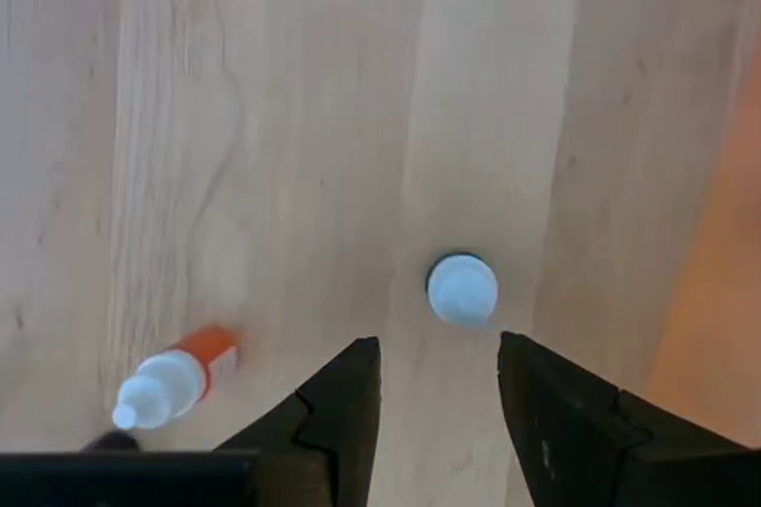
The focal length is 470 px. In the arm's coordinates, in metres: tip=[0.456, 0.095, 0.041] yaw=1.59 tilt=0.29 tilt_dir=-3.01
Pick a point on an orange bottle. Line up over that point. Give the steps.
Orange bottle: pixel (174, 382)
Spot straight below the gripper: (429, 317)
Offset right in the image: about -0.066 m
Offset up in the image: about -0.011 m
Image right, in the arm's axes = (cos(yaw), sin(yaw)) = (cos(1.59), sin(1.59)) = (-0.019, 1.000)
Image up, in the arm's axes = (-sin(yaw), cos(yaw)) = (-1.000, -0.019)
Move = offset right * image right + offset up * image up = -0.066 * (-0.019, 1.000) + (-0.011) * (-1.000, -0.019) = (0.012, -0.066) m
Goal = tip + move = (0.456, 0.095) + (0.012, -0.066) = (0.468, 0.029) m
Length of the move = sqrt(0.012^2 + (-0.066)^2) = 0.067 m
Already lined up (within 0.02 m)? 0.067 >= 0.02, so no
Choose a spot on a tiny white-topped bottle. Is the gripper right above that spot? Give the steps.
Tiny white-topped bottle: pixel (461, 291)
Spot straight below the gripper: (429, 317)
Offset right in the image: about 0.008 m
Offset up in the image: about 0.011 m
Image right, in the arm's axes = (cos(yaw), sin(yaw)) = (cos(1.59), sin(1.59)) = (-0.019, 1.000)
Image up, in the arm's axes = (-sin(yaw), cos(yaw)) = (-1.000, -0.019)
Move = offset right * image right + offset up * image up = 0.008 * (-0.019, 1.000) + 0.011 * (-1.000, -0.019) = (-0.011, 0.008) m
Goal = tip + move = (0.456, 0.095) + (-0.011, 0.008) = (0.445, 0.103) m
Length of the move = sqrt((-0.011)^2 + 0.008^2) = 0.014 m
Lined up (within 0.02 m)? 0.014 < 0.02, so yes
